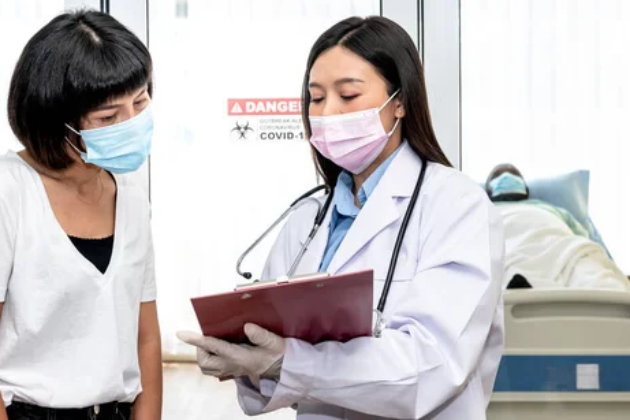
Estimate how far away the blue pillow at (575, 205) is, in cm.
241.2
